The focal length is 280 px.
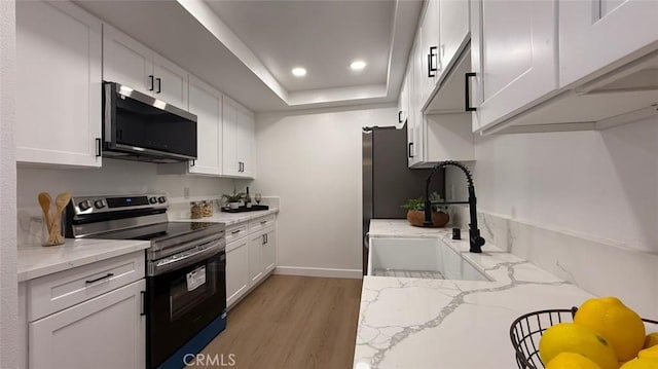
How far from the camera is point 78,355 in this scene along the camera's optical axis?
1.21m

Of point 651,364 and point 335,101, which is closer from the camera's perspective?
point 651,364

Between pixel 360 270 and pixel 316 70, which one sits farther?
pixel 360 270

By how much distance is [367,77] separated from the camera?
315cm

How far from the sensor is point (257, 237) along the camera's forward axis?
317cm

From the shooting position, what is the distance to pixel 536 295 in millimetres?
787

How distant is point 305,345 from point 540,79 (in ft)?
7.20

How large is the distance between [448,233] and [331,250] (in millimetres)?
2024

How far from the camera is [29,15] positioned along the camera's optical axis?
4.25 feet

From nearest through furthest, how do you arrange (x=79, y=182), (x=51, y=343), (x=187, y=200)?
(x=51, y=343) → (x=79, y=182) → (x=187, y=200)

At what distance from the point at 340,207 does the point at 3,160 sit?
304cm

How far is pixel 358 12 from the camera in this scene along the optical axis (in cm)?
200

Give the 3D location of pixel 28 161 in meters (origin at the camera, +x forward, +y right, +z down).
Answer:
(1.30, -1.40, -0.11)

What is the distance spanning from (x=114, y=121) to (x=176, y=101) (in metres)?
0.67

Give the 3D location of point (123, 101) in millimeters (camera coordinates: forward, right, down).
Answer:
(1711, -1251, -508)

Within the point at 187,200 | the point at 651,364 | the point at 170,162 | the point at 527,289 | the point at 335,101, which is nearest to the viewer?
the point at 651,364

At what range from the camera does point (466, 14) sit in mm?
913

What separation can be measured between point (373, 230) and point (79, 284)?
1.63m

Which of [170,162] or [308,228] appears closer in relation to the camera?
[170,162]

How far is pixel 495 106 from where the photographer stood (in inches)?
27.8

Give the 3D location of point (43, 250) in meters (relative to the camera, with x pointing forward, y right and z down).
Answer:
(1.36, -1.38, 0.32)

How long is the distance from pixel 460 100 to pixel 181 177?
2.55 m

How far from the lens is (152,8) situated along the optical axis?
1.58m
